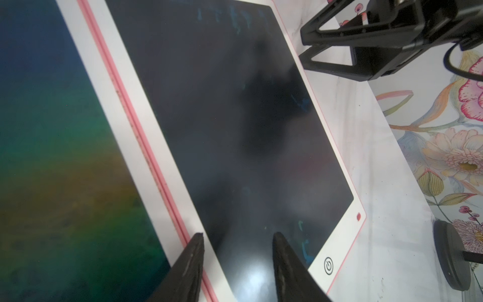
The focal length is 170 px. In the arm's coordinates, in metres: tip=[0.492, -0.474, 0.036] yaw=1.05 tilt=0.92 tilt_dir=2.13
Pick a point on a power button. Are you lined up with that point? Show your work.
Power button: pixel (328, 266)
Where the gripper would land if lowered straight down: (226, 238)
Error right in the picture ≈ 0.109 m
Error up in the picture ≈ -0.032 m
Picture right, in the arm's axes = (cos(yaw), sin(yaw)) = (cos(1.05), sin(1.05)) = (0.498, 0.867)
Picture up, in the arm's axes = (-sin(yaw), cos(yaw)) = (-0.867, 0.498)
Move = error right · picture right + error up · picture up = 0.109 · (0.498, 0.867) + (-0.032) · (-0.867, 0.498) = (0.082, 0.079) m
Target = tip + move = (0.492, -0.474) + (0.082, 0.079) = (0.574, -0.395) m
Length of the move = √(0.082² + 0.079²) = 0.114 m
Lined up (within 0.02 m)? 0.114 ≥ 0.02, so no
